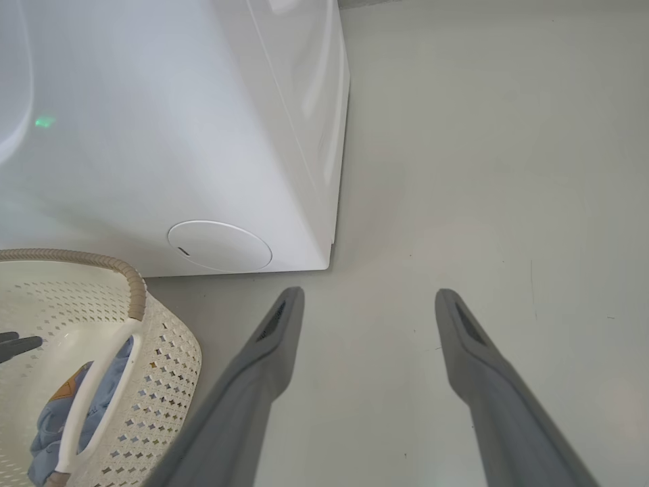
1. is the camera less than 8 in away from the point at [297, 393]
No.
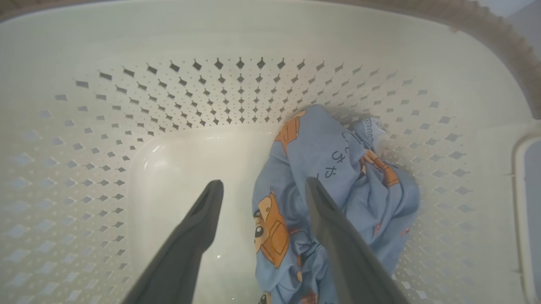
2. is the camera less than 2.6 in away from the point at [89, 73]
No.
